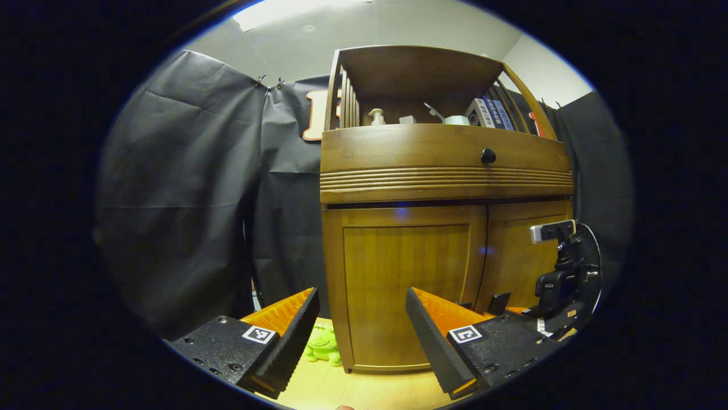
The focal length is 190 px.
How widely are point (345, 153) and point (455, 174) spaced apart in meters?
0.167

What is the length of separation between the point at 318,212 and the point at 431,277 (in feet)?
1.550

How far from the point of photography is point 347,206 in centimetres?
26.1

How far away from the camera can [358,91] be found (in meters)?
0.611

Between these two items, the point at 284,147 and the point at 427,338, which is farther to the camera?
the point at 284,147

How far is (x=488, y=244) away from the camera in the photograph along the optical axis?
23.4cm

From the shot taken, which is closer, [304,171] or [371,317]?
[371,317]

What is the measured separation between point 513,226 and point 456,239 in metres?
0.114

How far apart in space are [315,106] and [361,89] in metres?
0.239

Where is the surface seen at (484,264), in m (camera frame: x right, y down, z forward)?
(0.198, 0.104, 0.237)

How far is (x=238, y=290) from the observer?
0.397 m

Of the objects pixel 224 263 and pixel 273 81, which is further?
pixel 273 81

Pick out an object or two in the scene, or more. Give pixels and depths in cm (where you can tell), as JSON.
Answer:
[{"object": "green toy", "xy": [324, 345]}, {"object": "dark knob", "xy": [488, 155], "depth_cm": 21.4}, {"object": "wooden shoe cabinet", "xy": [444, 182], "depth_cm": 23.9}, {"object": "bottle", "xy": [375, 117], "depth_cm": 49.6}, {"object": "pale wooden floor", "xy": [364, 390]}]

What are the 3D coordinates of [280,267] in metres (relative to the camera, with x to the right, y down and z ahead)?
(-0.273, 0.220, 0.526)

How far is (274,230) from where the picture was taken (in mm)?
531

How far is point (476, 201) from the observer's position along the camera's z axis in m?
0.240

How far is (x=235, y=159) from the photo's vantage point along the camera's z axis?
0.437 meters

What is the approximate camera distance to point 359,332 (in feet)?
0.867
